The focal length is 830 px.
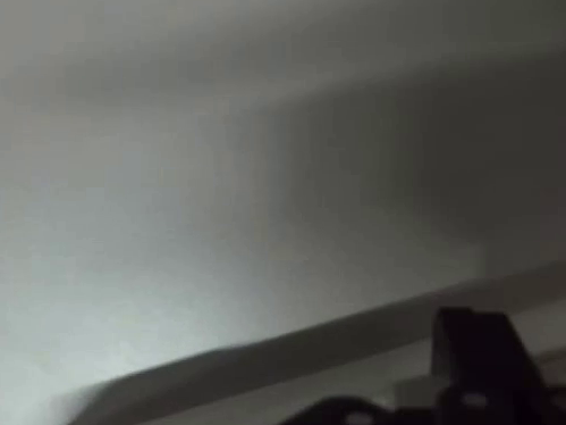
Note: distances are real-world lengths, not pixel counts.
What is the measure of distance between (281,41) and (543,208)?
74 mm

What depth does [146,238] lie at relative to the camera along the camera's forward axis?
0.207 meters

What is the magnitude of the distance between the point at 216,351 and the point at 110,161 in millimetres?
54

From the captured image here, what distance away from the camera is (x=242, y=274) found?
20.7 centimetres

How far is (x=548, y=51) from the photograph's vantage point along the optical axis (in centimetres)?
19.4

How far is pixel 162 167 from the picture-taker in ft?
0.670

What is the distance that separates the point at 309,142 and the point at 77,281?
67 mm

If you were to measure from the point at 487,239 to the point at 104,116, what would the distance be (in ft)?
0.317

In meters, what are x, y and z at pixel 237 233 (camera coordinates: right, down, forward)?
(-0.011, 0.005, 0.205)

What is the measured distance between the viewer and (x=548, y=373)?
0.164 metres

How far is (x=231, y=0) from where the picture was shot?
197 millimetres

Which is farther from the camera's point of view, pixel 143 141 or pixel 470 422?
pixel 143 141

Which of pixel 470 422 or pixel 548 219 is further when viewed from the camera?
pixel 548 219

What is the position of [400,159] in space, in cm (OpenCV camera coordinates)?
(2.8, -1.3, 20.0)

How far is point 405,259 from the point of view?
20.4cm

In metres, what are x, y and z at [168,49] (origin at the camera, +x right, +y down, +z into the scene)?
(-0.027, -0.038, 0.200)

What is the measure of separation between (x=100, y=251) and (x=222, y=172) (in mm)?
37

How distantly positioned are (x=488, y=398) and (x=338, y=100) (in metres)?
0.093

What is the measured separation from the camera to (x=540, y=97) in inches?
7.70

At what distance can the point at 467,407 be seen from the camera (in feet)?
0.401
